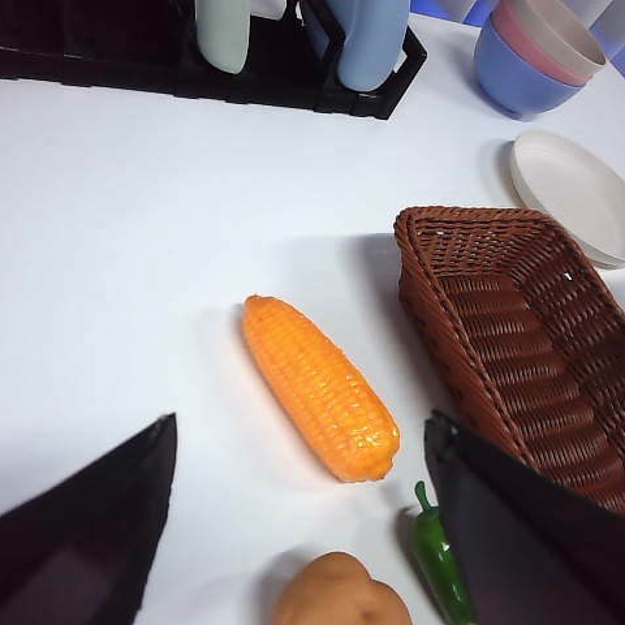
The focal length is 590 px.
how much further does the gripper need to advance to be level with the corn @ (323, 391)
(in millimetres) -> The corn @ (323, 391): 192 millimetres.
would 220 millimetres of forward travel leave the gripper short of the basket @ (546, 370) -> yes
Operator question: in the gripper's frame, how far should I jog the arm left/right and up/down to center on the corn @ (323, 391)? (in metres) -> Aligning the claw with the corn @ (323, 391) in the end effector's frame takes 0.012 metres to the right and 0.091 metres down.
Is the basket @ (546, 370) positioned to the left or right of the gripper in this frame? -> Looks like right.
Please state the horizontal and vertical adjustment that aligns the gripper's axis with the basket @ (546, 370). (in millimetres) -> It's 197 millimetres to the right and 140 millimetres down in the gripper's frame.
